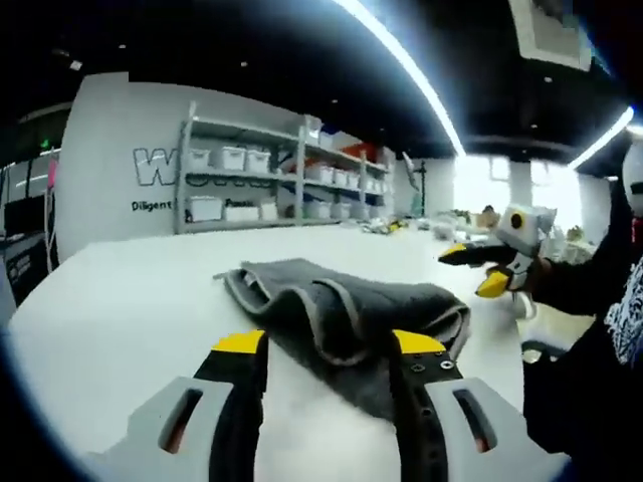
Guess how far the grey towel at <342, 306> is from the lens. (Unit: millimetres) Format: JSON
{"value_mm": 154}
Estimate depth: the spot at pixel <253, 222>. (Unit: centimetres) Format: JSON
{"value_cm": 247.4}
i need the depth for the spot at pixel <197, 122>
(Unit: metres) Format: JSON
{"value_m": 1.658}
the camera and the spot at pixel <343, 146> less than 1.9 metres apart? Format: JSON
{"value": false}
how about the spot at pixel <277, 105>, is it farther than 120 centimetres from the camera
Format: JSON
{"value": true}
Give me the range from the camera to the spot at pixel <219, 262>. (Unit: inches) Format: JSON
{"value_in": 18.4}
